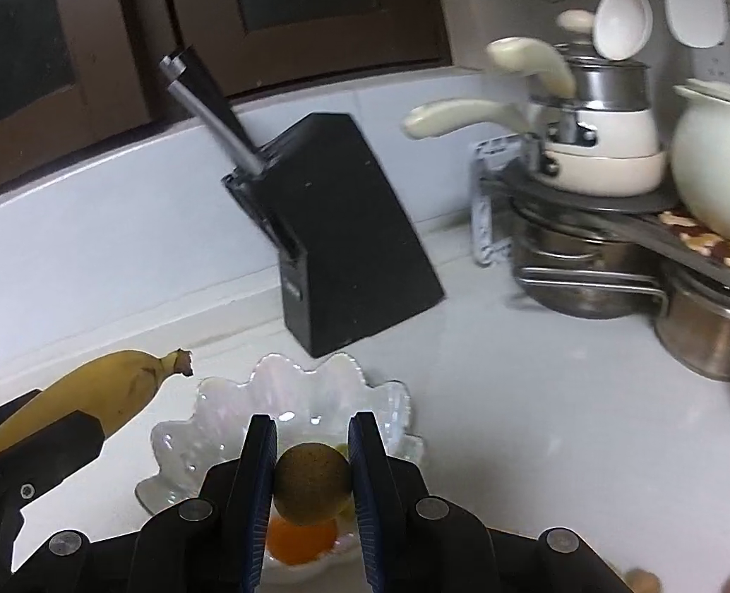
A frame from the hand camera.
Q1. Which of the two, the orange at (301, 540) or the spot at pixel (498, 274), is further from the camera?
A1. the spot at pixel (498, 274)

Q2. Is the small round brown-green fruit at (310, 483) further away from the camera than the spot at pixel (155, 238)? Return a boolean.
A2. false

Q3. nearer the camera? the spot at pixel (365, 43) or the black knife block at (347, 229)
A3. Closer: the black knife block at (347, 229)

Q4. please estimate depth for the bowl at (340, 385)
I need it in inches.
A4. Its depth is about 13.3 inches.

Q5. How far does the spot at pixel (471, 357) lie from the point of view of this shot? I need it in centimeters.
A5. Maybe 41.6 centimeters.

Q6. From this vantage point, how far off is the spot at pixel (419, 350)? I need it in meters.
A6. I'd say 0.438 meters.

